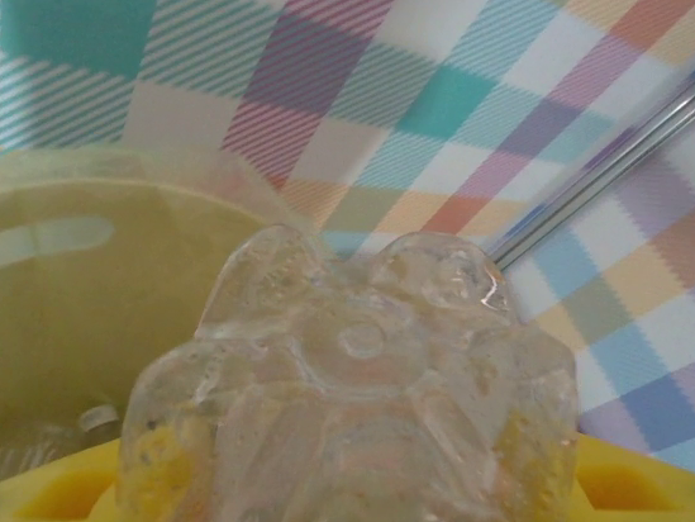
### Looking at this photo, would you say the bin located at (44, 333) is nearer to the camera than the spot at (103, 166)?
nope

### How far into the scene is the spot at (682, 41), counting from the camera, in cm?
58.3

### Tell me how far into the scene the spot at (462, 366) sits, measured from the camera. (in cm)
7.3

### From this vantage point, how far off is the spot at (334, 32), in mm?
405

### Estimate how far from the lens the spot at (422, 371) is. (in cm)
7.1

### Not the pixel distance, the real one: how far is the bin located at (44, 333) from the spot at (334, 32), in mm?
311

